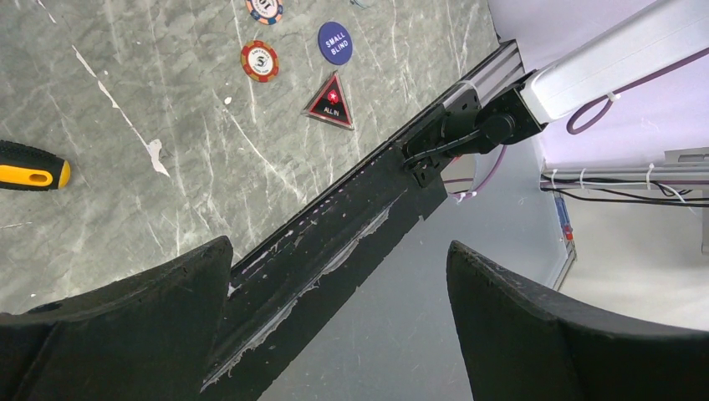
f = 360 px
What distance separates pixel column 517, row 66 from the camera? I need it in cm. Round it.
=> 69 cm
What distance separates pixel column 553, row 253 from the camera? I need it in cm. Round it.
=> 83 cm
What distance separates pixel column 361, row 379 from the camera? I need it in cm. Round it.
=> 46 cm
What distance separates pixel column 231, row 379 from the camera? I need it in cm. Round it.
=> 34 cm
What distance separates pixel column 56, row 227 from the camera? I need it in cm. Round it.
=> 26 cm
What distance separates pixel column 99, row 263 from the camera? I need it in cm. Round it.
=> 28 cm
